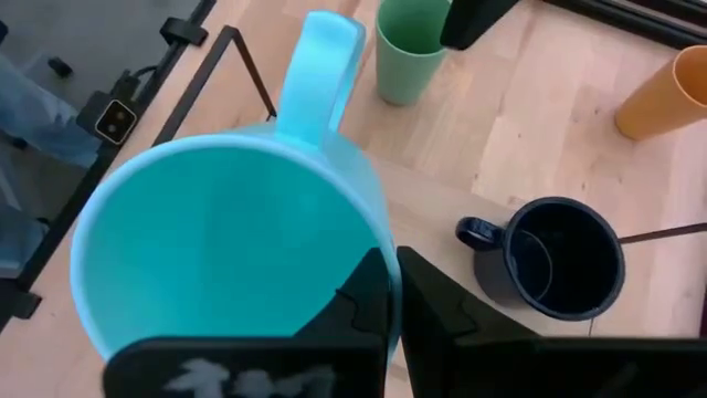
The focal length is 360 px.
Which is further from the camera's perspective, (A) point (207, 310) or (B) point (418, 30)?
(B) point (418, 30)

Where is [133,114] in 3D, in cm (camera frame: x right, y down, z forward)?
(-27.1, -10.5, 43.2)

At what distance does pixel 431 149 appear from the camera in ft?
1.49

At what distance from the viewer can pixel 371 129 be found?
0.46 meters

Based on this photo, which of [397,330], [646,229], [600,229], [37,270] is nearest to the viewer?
[397,330]

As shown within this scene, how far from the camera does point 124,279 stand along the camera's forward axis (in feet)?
0.33

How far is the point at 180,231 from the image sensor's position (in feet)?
0.40

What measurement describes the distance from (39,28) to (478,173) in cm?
185.6

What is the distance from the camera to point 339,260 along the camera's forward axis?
0.14 meters

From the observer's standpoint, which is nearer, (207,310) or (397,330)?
(397,330)

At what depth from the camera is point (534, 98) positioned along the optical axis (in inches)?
18.92

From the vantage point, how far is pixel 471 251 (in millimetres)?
378

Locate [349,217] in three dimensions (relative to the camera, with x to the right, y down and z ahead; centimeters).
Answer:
(-0.2, 0.6, 13.5)

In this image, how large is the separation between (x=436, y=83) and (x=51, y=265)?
514 mm

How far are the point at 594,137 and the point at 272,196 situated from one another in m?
0.49

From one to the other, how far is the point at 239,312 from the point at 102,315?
44 millimetres

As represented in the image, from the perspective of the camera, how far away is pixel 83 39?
56.17 inches

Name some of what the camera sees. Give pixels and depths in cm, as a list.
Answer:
- handle (322, 77): 8.7 cm
